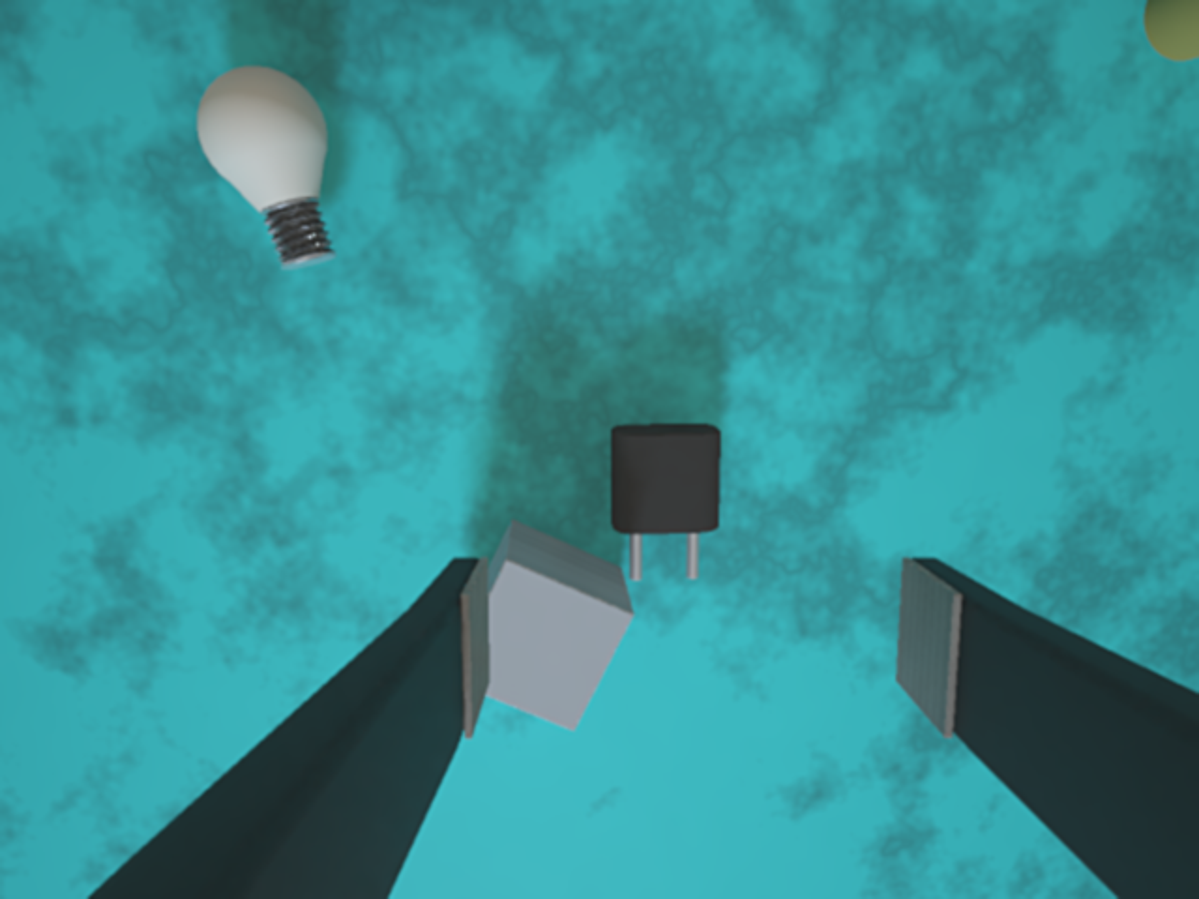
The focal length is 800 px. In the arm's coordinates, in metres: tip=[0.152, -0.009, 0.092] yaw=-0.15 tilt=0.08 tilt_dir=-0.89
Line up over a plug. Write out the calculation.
Plug: at (666, 486)
Going straight down, the gripper lands at: (632, 482)
Offset right in the image ≈ 0.010 m
Offset up in the image ≈ 0.000 m
Image right, in the arm's axes = (cos(yaw), sin(yaw)) = (cos(-0.15), sin(-0.15)) = (0.989, -0.149)
Image up, in the arm's axes = (-sin(yaw), cos(yaw)) = (0.149, 0.989)
Move = offset right × image right + offset up × image up = 0.010 × (0.989, -0.149) + 0.000 × (0.149, 0.989) = (0.010, -0.001) m
Target = tip + move = (0.152, -0.009) + (0.010, -0.001) = (0.162, -0.010) m
Distance to move = √(0.010² + (-0.001)²) = 0.010 m
Lined up before the move (within 0.02 m)? 0.010 < 0.02, so yes
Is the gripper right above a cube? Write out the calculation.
Cube: at (551, 624)
Going straight down, the gripper lands at: (632, 482)
Offset right in the image ≈ -0.027 m
Offset up in the image ≈ -0.037 m
Image right, in the arm's axes = (cos(yaw), sin(yaw)) = (cos(-0.15), sin(-0.15)) = (0.989, -0.149)
Image up, in the arm's axes = (-sin(yaw), cos(yaw)) = (0.149, 0.989)
Move = offset right × image right + offset up × image up = -0.027 × (0.989, -0.149) + (-0.037) × (0.149, 0.989) = (-0.032, -0.033) m
Target = tip + move = (0.152, -0.009) + (-0.032, -0.033) = (0.120, -0.042) m
Distance to move = √((-0.032)² + (-0.033)²) = 0.046 m
Lined up (within 0.02 m)? 0.046 ≥ 0.02, so no
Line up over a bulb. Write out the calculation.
Bulb: at (270, 156)
Going straight down, the gripper lands at: (632, 482)
Offset right in the image ≈ -0.100 m
Offset up in the image ≈ 0.095 m
Image right, in the arm's axes = (cos(yaw), sin(yaw)) = (cos(-0.15), sin(-0.15)) = (0.989, -0.149)
Image up, in the arm's axes = (-sin(yaw), cos(yaw)) = (0.149, 0.989)
Move = offset right × image right + offset up × image up = -0.100 × (0.989, -0.149) + 0.095 × (0.149, 0.989) = (-0.085, 0.109) m
Target = tip + move = (0.152, -0.009) + (-0.085, 0.109) = (0.067, 0.100) m
Distance to move = √((-0.085)² + 0.109²) = 0.138 m
Lined up before the move (within 0.02 m)? 0.138 ≥ 0.02, so no
